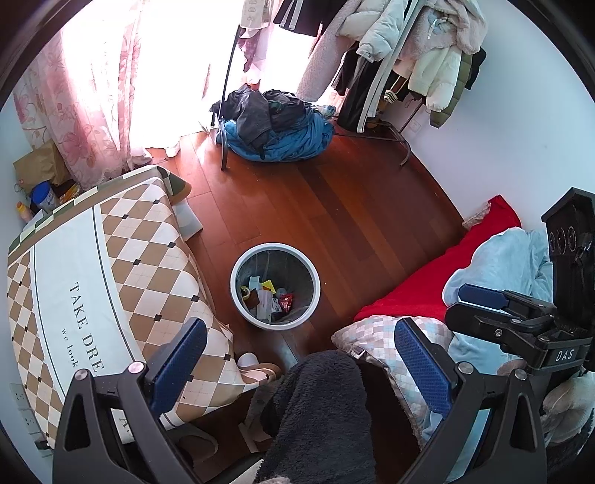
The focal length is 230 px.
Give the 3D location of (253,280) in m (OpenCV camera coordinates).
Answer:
(-0.152, 0.092, 0.749)

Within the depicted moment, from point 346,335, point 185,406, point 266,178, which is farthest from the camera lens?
point 266,178

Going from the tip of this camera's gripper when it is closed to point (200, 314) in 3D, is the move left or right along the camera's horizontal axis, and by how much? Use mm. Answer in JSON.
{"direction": "left", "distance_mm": 175}

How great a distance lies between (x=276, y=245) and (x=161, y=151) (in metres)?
0.945

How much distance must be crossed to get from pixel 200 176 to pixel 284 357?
908 mm

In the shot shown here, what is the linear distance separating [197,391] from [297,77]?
1526mm

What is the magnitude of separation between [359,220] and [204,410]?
1.102 metres

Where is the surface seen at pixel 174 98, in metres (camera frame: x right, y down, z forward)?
(-0.566, -0.701, 0.743)

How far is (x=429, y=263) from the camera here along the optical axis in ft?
3.081

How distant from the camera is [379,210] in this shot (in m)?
1.272

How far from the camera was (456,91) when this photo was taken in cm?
81.8

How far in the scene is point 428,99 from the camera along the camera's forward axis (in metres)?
0.879

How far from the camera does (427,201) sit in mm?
1506

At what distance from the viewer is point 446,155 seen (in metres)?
1.412

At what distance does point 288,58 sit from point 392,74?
0.605 m

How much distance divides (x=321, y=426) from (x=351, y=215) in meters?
1.039

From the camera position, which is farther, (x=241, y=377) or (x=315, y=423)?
(x=241, y=377)

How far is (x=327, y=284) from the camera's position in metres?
0.970

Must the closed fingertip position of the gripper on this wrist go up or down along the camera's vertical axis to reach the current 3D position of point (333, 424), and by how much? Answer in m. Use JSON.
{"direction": "down", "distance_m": 0.258}

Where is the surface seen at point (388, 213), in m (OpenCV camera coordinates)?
(0.535, -0.234, 1.286)

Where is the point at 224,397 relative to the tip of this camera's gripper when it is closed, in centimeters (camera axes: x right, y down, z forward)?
(-12.7, 21.4, 19.0)

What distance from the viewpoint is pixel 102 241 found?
35.3 cm

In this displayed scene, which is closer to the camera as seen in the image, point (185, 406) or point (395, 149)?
point (185, 406)

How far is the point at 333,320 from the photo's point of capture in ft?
2.979

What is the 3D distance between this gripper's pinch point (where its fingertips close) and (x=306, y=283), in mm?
567

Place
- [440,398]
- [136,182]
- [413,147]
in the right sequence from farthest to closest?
[413,147], [136,182], [440,398]

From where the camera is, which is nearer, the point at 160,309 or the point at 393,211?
the point at 160,309
